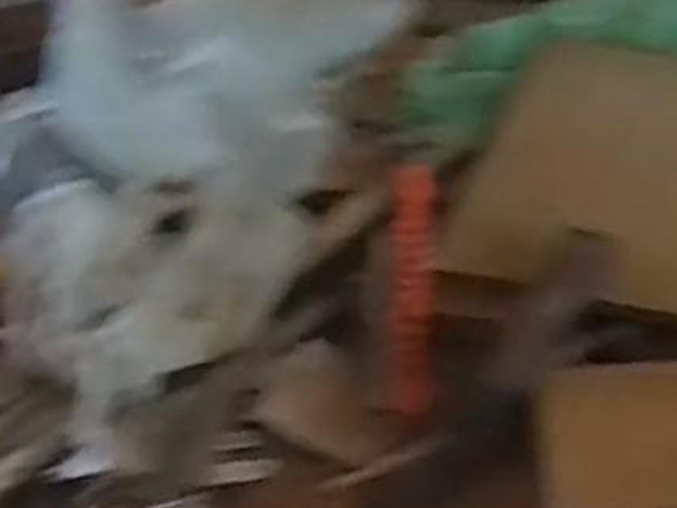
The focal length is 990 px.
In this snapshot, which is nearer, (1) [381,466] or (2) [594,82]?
(1) [381,466]

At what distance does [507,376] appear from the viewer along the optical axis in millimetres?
586

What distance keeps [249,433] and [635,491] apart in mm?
223

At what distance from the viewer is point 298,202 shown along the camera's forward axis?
71.3 cm

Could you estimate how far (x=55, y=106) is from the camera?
26.37 inches

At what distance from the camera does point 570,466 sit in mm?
523

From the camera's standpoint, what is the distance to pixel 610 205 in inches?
27.98

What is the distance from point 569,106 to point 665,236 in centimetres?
12.1

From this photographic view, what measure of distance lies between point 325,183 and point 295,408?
0.179 m

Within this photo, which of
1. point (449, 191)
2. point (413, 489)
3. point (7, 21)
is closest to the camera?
point (413, 489)

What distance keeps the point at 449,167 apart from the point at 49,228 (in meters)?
0.285

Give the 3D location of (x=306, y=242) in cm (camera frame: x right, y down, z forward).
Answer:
(-2.2, -0.8, 69.7)

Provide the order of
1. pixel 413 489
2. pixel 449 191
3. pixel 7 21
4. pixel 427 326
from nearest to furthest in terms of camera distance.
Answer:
pixel 413 489
pixel 427 326
pixel 449 191
pixel 7 21

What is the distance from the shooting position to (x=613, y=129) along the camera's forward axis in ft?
2.367

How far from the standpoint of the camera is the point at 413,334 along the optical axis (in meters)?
0.646

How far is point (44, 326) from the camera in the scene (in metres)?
0.596

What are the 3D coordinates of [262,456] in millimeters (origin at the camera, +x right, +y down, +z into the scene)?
(-44, 119, 583)

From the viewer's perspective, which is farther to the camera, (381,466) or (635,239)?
(635,239)

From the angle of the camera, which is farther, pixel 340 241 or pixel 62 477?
pixel 340 241

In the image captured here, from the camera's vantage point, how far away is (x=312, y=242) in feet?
2.271

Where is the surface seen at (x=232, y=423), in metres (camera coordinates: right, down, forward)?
(-0.064, 0.103, 0.605)

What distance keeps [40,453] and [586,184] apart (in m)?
0.412
